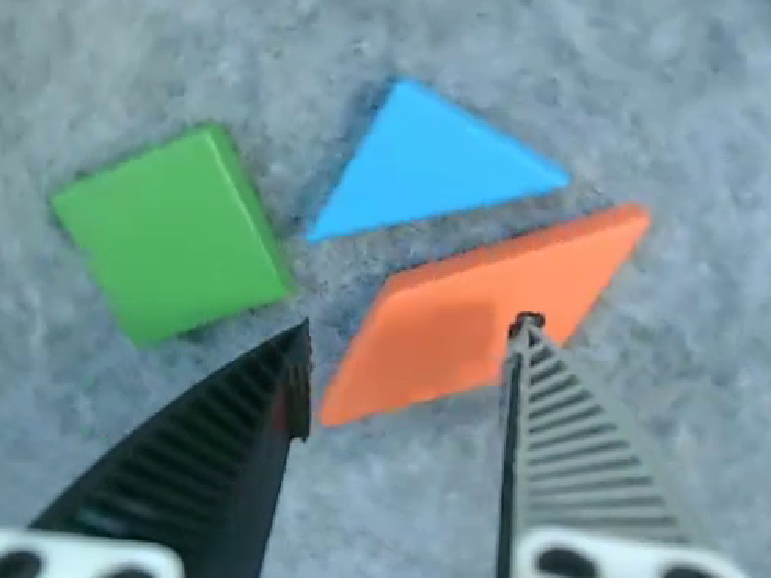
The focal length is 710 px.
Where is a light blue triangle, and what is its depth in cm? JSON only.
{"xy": [432, 162], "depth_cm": 12.5}
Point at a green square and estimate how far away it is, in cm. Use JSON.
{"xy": [175, 231], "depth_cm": 13.5}
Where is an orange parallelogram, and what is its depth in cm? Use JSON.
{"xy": [476, 314], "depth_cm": 13.6}
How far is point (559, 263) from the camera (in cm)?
13.0
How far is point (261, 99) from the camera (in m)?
0.133
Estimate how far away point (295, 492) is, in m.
0.170
